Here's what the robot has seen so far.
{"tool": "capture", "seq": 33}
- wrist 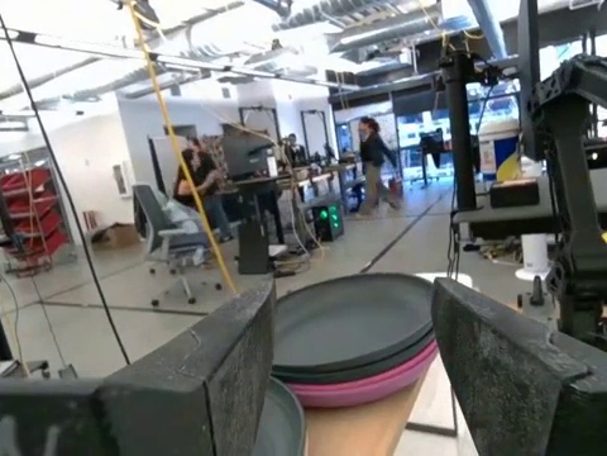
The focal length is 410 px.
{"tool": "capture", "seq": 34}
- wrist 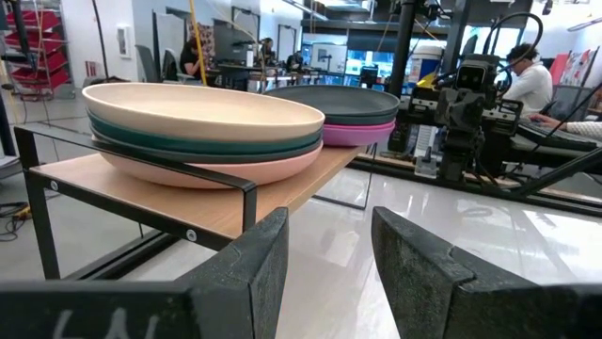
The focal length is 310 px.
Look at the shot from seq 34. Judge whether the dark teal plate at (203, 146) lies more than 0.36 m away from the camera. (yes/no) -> no
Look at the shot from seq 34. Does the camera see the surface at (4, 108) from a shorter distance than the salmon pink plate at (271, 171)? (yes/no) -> no
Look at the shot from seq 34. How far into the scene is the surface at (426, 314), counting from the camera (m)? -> Maybe 0.07 m.
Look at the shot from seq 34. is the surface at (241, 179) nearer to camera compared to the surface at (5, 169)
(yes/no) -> yes
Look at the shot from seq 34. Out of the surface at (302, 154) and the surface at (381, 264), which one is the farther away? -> The surface at (302, 154) is further.
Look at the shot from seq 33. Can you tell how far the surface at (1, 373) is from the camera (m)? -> 2.38 m or so.
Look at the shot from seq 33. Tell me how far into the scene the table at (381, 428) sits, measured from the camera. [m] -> I'd say 0.30 m.
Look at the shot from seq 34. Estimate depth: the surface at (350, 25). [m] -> The depth is 5.03 m.
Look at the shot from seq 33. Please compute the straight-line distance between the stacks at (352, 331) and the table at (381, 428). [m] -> 0.10 m or so.
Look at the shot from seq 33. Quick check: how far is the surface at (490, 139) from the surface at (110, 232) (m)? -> They're about 5.49 m apart.
